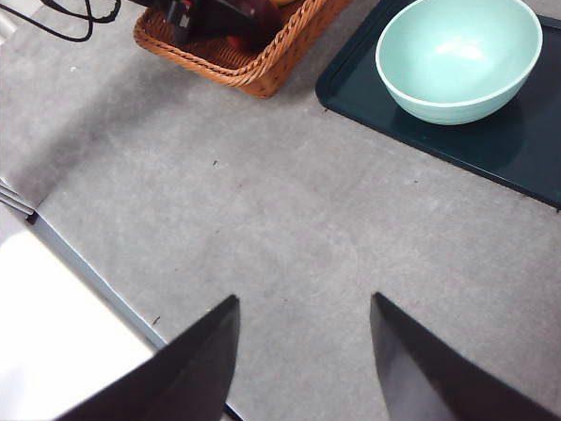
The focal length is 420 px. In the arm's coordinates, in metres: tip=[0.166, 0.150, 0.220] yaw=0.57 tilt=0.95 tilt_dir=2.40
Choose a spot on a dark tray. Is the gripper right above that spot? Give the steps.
Dark tray: pixel (535, 146)
Spot straight below the gripper: (403, 394)
Offset right in the image: about 0.122 m
Offset up in the image: about 0.172 m
Image right, in the arm's axes = (cos(yaw), sin(yaw)) = (cos(0.57), sin(0.57)) = (0.842, 0.540)
Image up, in the arm's axes = (-sin(yaw), cos(yaw)) = (-0.540, 0.842)
Move = offset right * image right + offset up * image up = 0.122 * (0.842, 0.540) + 0.172 * (-0.540, 0.842) = (0.010, 0.211) m
New position = tip + move = (0.166, 0.150) + (0.010, 0.211) = (0.176, 0.361) m
Distance to move = sqrt(0.010^2 + 0.211^2) = 0.211 m
Lined up (within 0.02 m)? 0.211 >= 0.02, so no
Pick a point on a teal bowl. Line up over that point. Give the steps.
Teal bowl: pixel (459, 51)
Spot straight below the gripper: (403, 394)
Offset right in the image: about 0.085 m
Offset up in the image: about 0.276 m
Image right, in the arm's axes = (cos(yaw), sin(yaw)) = (cos(0.57), sin(0.57)) = (0.842, 0.540)
Image up, in the arm's axes = (-sin(yaw), cos(yaw)) = (-0.540, 0.842)
Move = offset right * image right + offset up * image up = 0.085 * (0.842, 0.540) + 0.276 * (-0.540, 0.842) = (-0.077, 0.278) m
New position = tip + move = (0.166, 0.150) + (-0.077, 0.278) = (0.089, 0.428) m
Distance to move = sqrt((-0.077)^2 + 0.278^2) = 0.288 m
Lined up already (within 0.02 m)? 0.288 >= 0.02, so no
